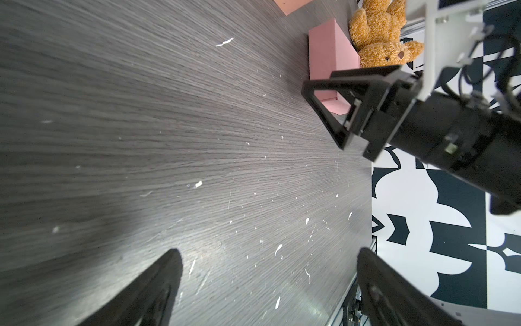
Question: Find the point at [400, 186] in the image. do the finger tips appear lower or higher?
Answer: In the image, the finger tips appear lower than the point at [400, 186].

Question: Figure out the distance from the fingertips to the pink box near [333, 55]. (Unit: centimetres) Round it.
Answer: Around 27 cm to the pink box near [333, 55].

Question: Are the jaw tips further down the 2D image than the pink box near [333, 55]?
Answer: Yes.

